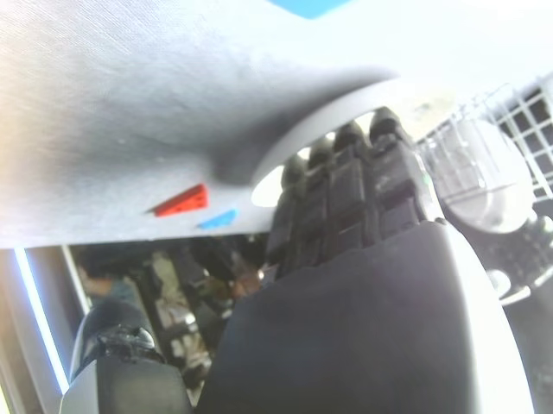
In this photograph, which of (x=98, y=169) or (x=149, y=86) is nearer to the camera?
(x=149, y=86)

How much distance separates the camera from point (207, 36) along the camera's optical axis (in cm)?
10.4

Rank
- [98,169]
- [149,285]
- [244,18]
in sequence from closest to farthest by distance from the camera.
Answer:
[244,18]
[98,169]
[149,285]

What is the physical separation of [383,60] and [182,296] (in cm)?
194.8

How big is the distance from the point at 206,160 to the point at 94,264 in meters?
1.092

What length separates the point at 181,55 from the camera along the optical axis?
0.107 metres

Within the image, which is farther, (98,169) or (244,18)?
(98,169)

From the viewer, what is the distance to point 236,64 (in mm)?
124

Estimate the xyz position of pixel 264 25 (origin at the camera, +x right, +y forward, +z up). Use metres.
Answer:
(-0.012, 0.110, 0.076)

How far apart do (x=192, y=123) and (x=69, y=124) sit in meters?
0.054

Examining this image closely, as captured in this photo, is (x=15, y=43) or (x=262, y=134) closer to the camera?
(x=15, y=43)

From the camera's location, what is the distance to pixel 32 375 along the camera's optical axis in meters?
0.364

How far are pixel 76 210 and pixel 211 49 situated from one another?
14.8cm

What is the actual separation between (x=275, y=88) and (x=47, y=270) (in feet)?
1.641

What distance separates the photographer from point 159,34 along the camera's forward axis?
3.73 inches

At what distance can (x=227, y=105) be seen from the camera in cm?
15.0

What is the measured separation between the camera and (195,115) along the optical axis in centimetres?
14.6

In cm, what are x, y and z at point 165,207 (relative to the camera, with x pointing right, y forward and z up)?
(-11.1, 24.2, 1.1)

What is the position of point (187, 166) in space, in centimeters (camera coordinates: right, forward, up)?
(-7.6, 19.7, 3.7)

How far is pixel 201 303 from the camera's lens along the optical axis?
1863 mm

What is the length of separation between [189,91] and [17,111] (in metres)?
0.062

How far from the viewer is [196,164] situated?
0.199 m

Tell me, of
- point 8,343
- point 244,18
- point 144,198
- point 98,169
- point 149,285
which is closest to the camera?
point 244,18
